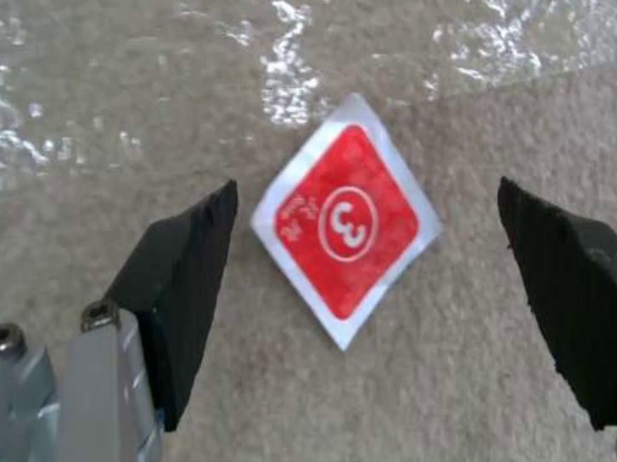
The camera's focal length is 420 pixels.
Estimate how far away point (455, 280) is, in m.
0.178
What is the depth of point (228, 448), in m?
0.161
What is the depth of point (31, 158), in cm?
13.5
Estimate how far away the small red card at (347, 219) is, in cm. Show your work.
Real size ≈ 5.6 cm
Opposite edges: (286, 168), (404, 266)
Size in the image = √((404 - 286)² + (266 - 168)²) = 153 px
Depth = focal length · real size / size in the image = 420 · 5.6 / 153 = 15.4 cm
